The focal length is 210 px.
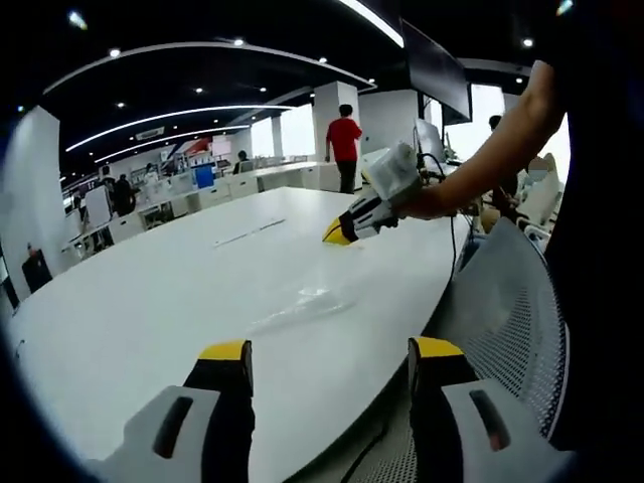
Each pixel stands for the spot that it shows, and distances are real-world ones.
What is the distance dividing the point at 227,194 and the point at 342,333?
8.177ft

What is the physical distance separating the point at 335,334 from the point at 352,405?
11.5cm

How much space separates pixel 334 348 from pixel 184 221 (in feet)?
3.263

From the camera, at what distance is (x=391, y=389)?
0.206m

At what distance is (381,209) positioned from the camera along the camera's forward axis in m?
0.300

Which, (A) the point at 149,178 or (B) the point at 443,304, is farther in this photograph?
(A) the point at 149,178

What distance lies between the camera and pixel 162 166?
4852mm

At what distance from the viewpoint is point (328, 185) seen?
4.462 m

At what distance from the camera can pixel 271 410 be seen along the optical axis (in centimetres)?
17.7

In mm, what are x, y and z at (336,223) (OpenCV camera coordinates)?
(17, -30, 355)

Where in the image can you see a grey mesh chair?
(503,322)

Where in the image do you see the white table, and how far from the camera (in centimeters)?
[151,302], 34.0 centimeters

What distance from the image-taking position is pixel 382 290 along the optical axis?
373mm

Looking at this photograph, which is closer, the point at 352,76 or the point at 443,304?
the point at 443,304

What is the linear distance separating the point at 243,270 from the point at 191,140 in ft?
23.984

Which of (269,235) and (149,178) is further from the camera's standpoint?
(149,178)

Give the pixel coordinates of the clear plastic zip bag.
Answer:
(302, 305)

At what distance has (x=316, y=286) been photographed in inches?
15.71

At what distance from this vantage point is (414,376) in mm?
73

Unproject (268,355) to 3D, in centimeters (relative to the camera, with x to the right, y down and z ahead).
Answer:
(-8.0, 15.5, 25.3)
